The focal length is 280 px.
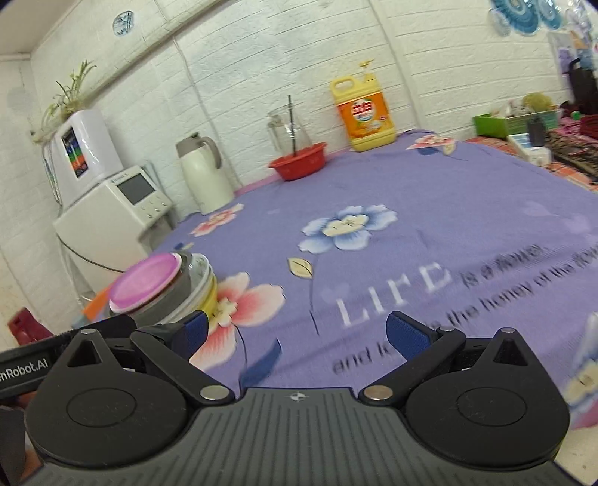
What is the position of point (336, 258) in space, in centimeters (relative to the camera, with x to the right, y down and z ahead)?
(4.2, 1.7, 31.9)

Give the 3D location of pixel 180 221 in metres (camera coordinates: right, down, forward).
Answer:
(-0.468, -0.089, 1.026)

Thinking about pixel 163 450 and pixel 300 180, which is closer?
pixel 163 450

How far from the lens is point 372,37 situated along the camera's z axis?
70.8cm

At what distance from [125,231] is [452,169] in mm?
917

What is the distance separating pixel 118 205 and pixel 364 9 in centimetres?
102.8

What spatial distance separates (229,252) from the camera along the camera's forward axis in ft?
1.54

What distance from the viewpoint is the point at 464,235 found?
24.9cm

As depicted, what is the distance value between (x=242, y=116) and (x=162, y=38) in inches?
17.35

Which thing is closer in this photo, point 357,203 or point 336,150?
point 357,203

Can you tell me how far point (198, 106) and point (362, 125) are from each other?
21.84 inches

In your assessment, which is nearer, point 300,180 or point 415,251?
point 415,251

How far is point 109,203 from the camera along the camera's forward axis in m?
0.74

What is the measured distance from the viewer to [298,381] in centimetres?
18.7

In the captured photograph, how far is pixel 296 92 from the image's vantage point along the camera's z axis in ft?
2.66

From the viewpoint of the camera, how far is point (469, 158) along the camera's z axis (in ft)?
1.36

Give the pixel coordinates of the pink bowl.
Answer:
(143, 282)

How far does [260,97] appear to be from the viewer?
0.82m
